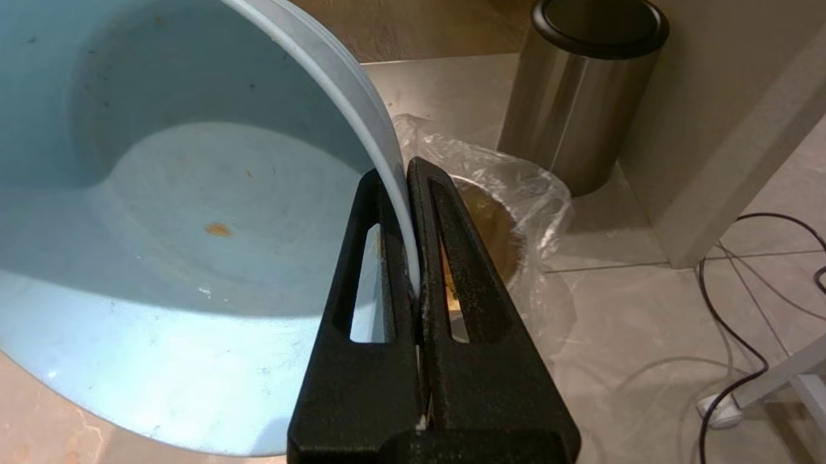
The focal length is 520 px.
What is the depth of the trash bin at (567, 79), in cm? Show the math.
Actual size ≈ 19.7 cm
Endpoints: (520, 60), (636, 108)
Apparent size = √((636 - 520)² + (108 - 60)²) = 126 px
Distance from the camera = focal length · actual size / apparent size = 520 · 19.7 / 126 = 81.3 cm
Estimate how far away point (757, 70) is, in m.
0.656
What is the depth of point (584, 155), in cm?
88.3
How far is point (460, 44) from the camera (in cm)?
130.9
